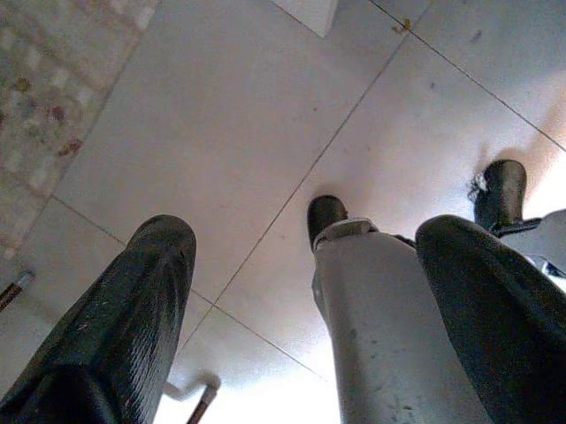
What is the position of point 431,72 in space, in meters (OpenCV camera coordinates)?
(0.225, -0.213, 0.560)

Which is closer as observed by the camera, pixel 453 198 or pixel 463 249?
pixel 463 249

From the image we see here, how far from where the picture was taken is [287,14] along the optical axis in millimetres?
550

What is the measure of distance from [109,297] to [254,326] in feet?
2.029

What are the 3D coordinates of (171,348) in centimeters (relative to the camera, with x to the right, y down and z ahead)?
(-2.7, 3.2, 8.4)

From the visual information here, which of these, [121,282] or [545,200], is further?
[545,200]

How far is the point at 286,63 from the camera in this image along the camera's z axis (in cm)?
56.6

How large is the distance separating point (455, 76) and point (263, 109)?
0.302 meters

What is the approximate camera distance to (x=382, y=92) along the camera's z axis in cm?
56.9

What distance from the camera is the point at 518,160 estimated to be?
584 millimetres

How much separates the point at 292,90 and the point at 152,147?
24.9cm

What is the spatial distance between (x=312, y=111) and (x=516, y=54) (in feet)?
1.047

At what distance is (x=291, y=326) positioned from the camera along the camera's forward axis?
649mm

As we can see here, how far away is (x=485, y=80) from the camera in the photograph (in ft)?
1.836

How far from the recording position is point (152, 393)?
72 millimetres

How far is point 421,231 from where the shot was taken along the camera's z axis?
10.4 centimetres

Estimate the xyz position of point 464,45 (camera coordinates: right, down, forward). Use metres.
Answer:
(0.272, -0.251, 0.550)

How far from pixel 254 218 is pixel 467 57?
420 millimetres

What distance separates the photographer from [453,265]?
0.086 meters

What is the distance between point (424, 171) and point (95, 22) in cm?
58.1

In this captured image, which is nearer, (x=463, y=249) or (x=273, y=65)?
(x=463, y=249)
